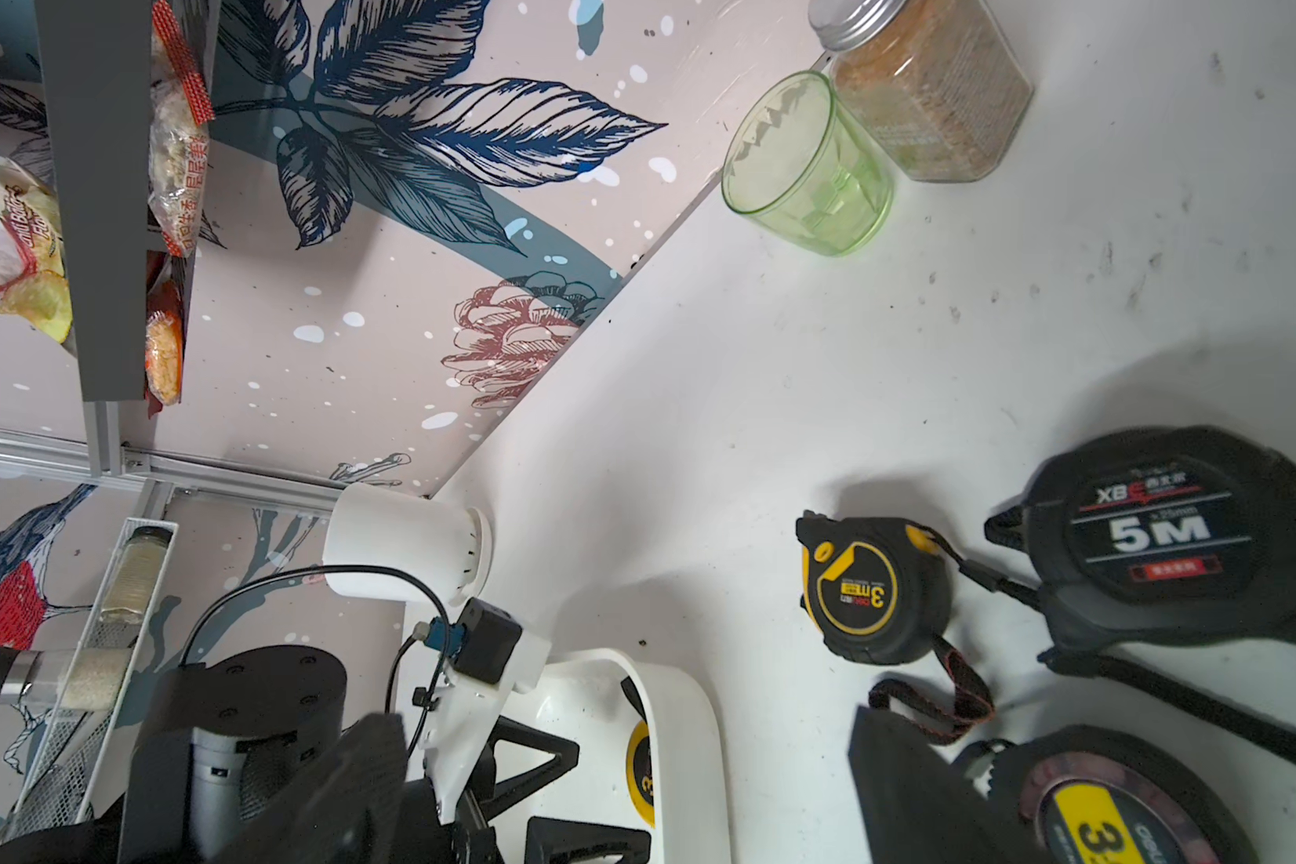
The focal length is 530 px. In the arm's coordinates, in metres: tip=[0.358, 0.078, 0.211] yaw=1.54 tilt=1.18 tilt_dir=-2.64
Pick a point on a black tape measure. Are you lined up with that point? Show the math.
Black tape measure: pixel (1141, 833)
Going straight down, the gripper lands at: (1025, 727)
Error right in the image ~ 0.034 m
Error up in the image ~ -0.025 m
Image right, in the arm's axes = (cos(yaw), sin(yaw)) = (cos(1.54), sin(1.54)) = (0.031, 1.000)
Image up, in the arm's axes = (-sin(yaw), cos(yaw)) = (-1.000, 0.031)
Move = error right * image right + error up * image up = 0.034 * (0.031, 1.000) + (-0.025) * (-1.000, 0.031) = (0.026, 0.033) m
Goal = tip + move = (0.358, 0.078) + (0.026, 0.033) = (0.384, 0.111) m
Length of the move = sqrt(0.026**2 + 0.033**2) = 0.042 m
Lined up (within 0.02 m)? 0.042 >= 0.02, so no
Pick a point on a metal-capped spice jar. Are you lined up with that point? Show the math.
Metal-capped spice jar: pixel (927, 75)
Going straight down, the gripper lands at: (1025, 727)
Error right in the image ~ 0.056 m, after correcting for the viewing angle (in raw pixels, the point is left of the landing spot)
Error up in the image ~ 0.232 m
Image right, in the arm's axes = (cos(yaw), sin(yaw)) = (cos(1.54), sin(1.54)) = (0.031, 1.000)
Image up, in the arm's axes = (-sin(yaw), cos(yaw)) = (-1.000, 0.031)
Move = error right * image right + error up * image up = 0.056 * (0.031, 1.000) + 0.232 * (-1.000, 0.031) = (-0.230, 0.063) m
Goal = tip + move = (0.358, 0.078) + (-0.230, 0.063) = (0.128, 0.141) m
Length of the move = sqrt((-0.230)**2 + 0.063**2) = 0.238 m
Lined up (within 0.02 m)? 0.238 >= 0.02, so no
